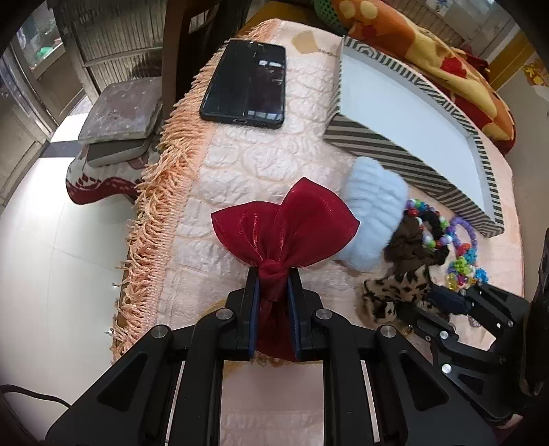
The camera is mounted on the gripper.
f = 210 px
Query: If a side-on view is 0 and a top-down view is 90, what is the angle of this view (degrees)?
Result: 71
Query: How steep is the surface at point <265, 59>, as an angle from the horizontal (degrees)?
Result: 2
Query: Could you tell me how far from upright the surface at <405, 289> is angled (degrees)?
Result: 29
